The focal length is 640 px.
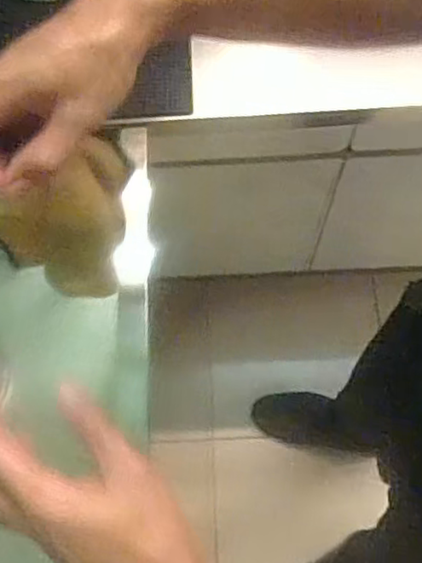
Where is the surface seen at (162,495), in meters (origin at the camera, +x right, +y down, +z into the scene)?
(-0.027, 0.117, 0.381)

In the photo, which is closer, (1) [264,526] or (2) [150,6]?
(2) [150,6]

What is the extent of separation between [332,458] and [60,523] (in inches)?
47.86

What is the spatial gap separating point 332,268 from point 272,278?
0.511 feet

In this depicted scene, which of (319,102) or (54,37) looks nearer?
(54,37)

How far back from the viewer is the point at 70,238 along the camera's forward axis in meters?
0.480

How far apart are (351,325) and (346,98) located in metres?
1.016

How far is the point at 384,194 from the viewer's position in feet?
3.994

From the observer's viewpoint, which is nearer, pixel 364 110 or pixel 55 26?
pixel 55 26

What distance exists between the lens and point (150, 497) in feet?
1.236

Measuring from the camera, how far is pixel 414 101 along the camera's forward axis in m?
0.745

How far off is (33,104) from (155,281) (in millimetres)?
1185

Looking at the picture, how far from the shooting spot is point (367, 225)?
1.326 m

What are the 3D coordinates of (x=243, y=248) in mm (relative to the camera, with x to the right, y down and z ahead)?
(73, -80, 1445)

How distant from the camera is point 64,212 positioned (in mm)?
461

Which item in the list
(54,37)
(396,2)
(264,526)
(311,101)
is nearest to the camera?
(54,37)

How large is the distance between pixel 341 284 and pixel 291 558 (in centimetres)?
60.3

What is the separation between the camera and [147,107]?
723 millimetres

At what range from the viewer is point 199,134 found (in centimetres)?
78.6

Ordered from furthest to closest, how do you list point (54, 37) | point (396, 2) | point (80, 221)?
point (80, 221) > point (396, 2) > point (54, 37)

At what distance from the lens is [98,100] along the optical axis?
357mm

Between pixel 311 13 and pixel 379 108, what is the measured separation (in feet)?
1.268

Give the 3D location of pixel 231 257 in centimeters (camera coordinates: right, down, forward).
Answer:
(4.7, -6.1, 147.7)
